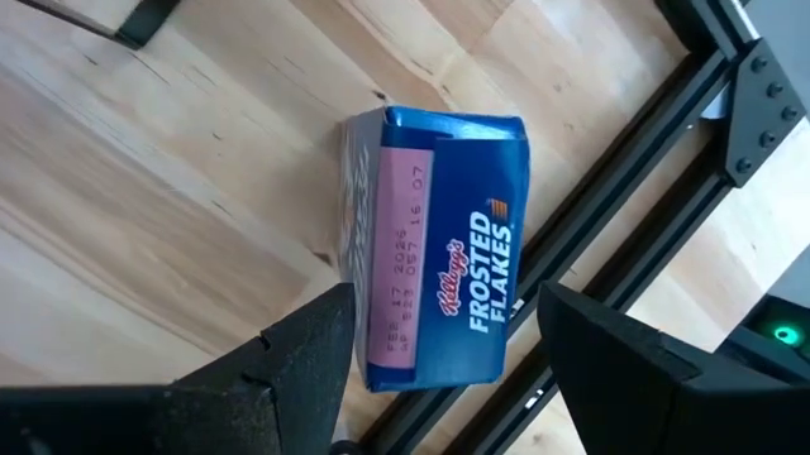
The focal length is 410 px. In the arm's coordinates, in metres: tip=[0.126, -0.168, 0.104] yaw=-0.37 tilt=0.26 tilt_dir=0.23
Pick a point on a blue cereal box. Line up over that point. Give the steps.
Blue cereal box: at (443, 247)
Going straight down, the gripper lands at: (452, 296)
Gap right in the image ≈ -0.005 m
Gap up in the image ≈ 0.016 m
Image right, in the arm's axes = (cos(yaw), sin(yaw)) = (cos(-0.37), sin(-0.37)) = (0.932, -0.362)
Image up, in the arm's axes = (-sin(yaw), cos(yaw)) = (0.362, 0.932)
Move = gap right × image right + gap up × image up = -0.005 × (0.932, -0.362) + 0.016 × (0.362, 0.932) = (0.001, 0.017) m
Goal = tip + move = (0.126, -0.168) + (0.001, 0.017) = (0.127, -0.151) m
Length of the move = √(0.001² + 0.017²) = 0.017 m
Lined up already (within 0.02 m)? 0.017 < 0.02, so yes
